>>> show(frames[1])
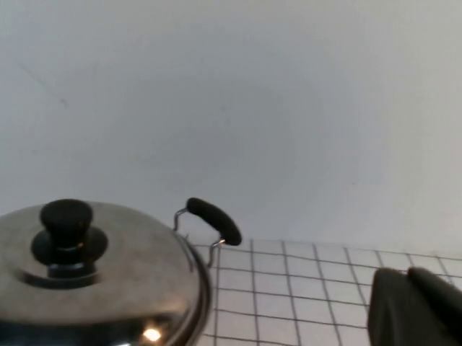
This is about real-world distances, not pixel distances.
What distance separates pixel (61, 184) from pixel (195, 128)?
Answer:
~7.8 inches
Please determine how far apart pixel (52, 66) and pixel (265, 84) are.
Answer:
About 9.8 inches, straight-line.
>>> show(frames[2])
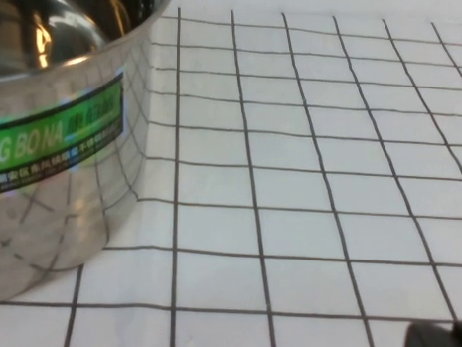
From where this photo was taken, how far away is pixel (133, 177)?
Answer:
It's roughly 12.4 inches from the lens.
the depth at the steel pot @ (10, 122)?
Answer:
Around 8.5 inches.
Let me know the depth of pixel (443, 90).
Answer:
The camera is 20.2 inches from pixel (443, 90).
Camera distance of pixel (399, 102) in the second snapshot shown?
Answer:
Estimated at 19.2 inches.
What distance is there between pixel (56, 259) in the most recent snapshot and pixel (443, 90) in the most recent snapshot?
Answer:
The distance is about 14.2 inches.
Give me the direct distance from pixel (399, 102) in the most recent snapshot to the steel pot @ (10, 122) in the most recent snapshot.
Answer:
That's roughly 13.6 inches.
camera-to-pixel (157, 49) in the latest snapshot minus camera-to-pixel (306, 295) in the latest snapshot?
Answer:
6.9 inches, approximately.
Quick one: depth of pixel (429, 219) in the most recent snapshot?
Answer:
Depth: 15.1 inches.
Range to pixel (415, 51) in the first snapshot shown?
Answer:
That's 20.1 inches.
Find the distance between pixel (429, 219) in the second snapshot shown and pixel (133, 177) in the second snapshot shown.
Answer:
Approximately 7.5 inches.
